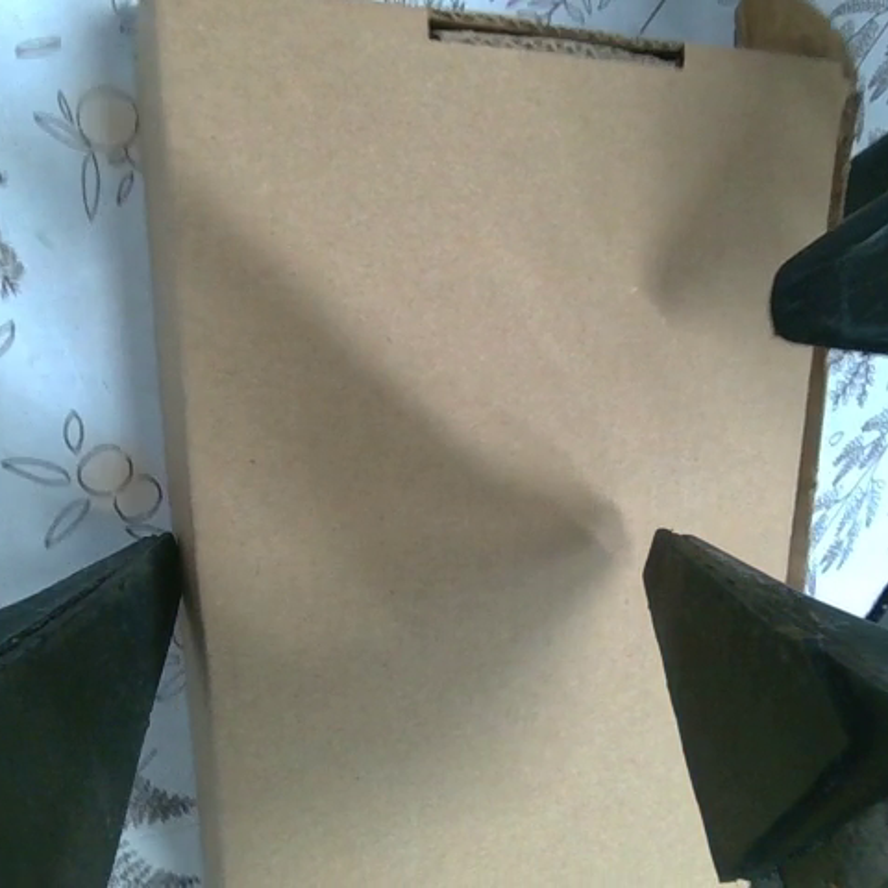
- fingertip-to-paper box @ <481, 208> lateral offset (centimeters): right 1.0
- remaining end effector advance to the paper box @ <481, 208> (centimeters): 3.3
